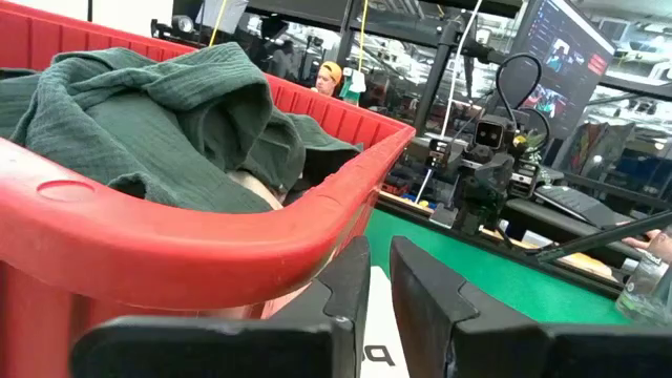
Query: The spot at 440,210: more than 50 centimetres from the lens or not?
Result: Yes.
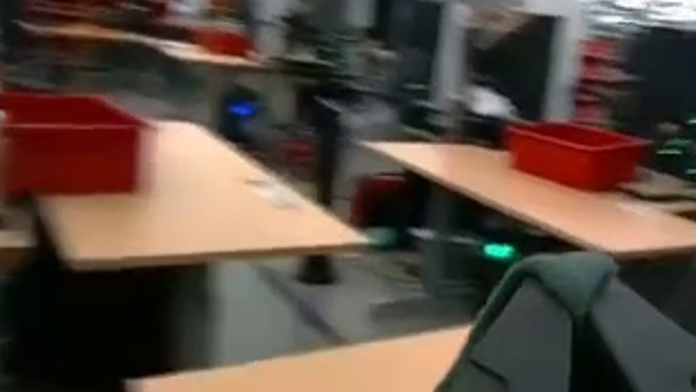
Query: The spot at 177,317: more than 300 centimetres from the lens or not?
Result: No.
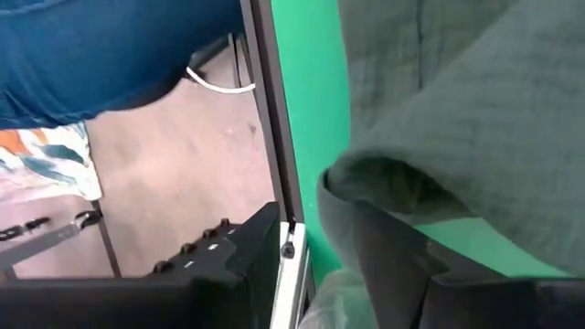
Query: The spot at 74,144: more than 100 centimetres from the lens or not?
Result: Yes.
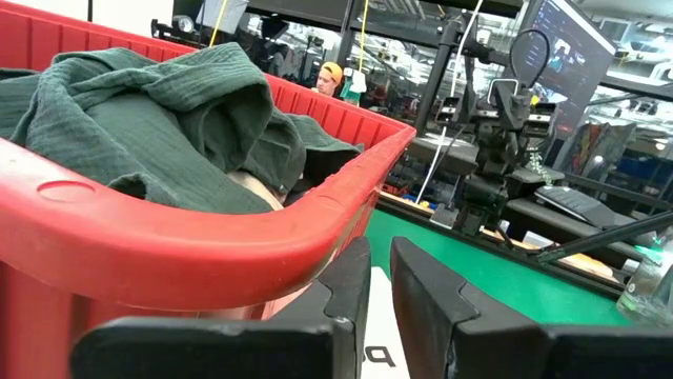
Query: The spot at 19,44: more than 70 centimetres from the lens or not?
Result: No.
